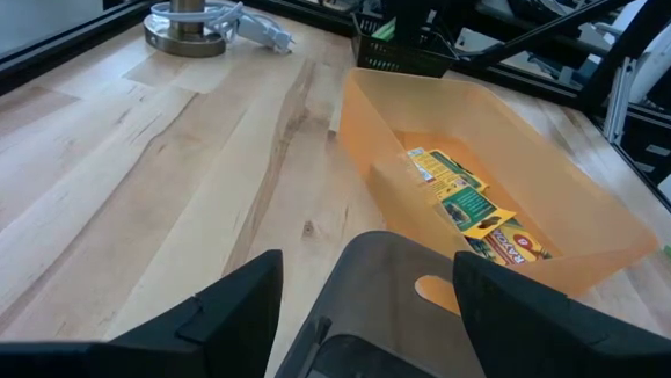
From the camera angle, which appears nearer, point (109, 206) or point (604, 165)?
point (109, 206)

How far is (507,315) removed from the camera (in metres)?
0.078

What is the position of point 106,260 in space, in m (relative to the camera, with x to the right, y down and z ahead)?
(-0.141, 0.044, 0.226)

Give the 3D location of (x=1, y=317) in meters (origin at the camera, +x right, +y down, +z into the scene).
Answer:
(-0.171, 0.066, 0.188)

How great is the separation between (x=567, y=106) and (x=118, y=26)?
2.419 ft

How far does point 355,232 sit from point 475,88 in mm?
261

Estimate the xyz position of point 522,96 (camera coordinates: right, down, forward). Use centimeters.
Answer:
(33.5, -16.5, 67.5)

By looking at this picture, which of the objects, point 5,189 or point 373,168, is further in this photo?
point 373,168

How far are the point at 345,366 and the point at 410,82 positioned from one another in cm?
31.0

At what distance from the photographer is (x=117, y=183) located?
0.274 meters

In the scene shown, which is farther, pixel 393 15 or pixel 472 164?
pixel 393 15

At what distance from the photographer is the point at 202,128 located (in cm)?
35.4

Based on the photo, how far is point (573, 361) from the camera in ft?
0.196

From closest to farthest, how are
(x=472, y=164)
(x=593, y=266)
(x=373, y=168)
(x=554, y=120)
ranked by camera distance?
(x=593, y=266), (x=373, y=168), (x=472, y=164), (x=554, y=120)

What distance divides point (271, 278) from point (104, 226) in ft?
0.671

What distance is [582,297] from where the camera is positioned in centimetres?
31.4

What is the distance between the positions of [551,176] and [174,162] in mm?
347

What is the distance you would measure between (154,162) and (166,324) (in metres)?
0.269

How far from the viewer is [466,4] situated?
2.963 ft

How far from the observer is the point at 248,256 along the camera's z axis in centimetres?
25.7

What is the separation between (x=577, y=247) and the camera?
1.091ft

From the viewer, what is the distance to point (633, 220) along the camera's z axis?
0.294 m

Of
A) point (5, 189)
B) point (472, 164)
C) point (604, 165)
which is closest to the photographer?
point (5, 189)
